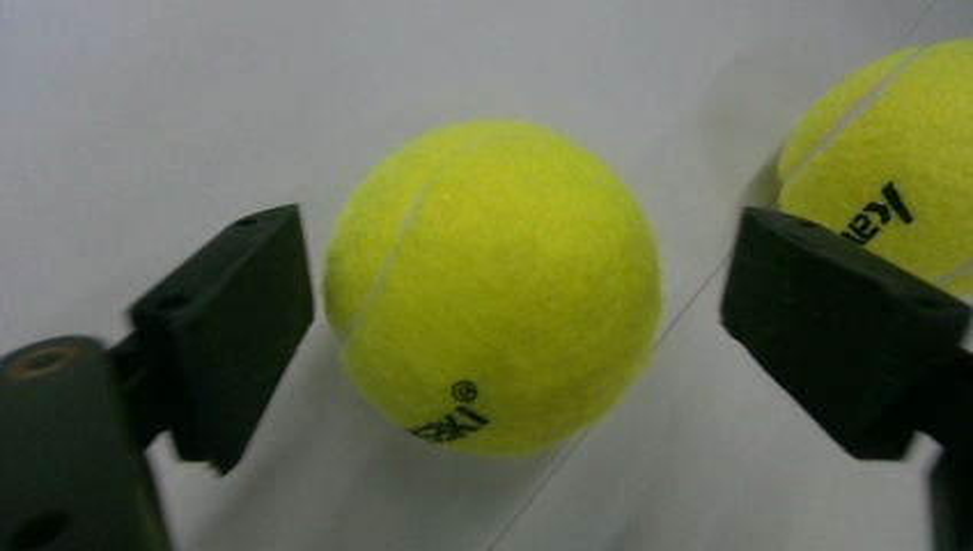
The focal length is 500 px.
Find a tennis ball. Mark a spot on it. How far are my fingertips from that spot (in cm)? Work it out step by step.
Where the fingertips would meet: at (508, 254), depth ≈ 10.8 cm
Tennis ball: at (492, 269), depth ≈ 7.2 cm
Ahead = object depth − fingertip depth = 7.2 − 10.8 = -3.6 cm
Right of the fingertips ≈ -0.4 cm
Down from the fingertips ≈ 0.4 cm
Distance = √(ahead² + right² + down²) = √((-3.6)² + (-0.4)² + 0.4²) = 3.6 cm
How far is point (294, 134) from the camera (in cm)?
13.8
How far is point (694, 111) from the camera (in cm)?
16.6
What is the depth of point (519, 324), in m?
0.072
